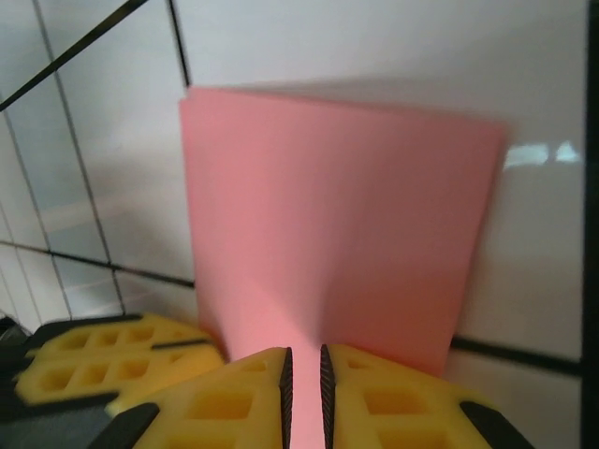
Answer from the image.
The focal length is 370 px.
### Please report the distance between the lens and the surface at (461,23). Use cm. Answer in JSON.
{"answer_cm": 6.3}

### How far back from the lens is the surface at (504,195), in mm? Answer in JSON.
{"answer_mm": 66}

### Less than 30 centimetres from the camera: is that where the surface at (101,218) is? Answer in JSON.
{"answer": true}

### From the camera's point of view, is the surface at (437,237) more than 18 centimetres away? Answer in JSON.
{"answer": false}

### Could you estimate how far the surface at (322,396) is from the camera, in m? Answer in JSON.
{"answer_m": 0.102}

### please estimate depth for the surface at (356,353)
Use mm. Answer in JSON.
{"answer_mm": 83}

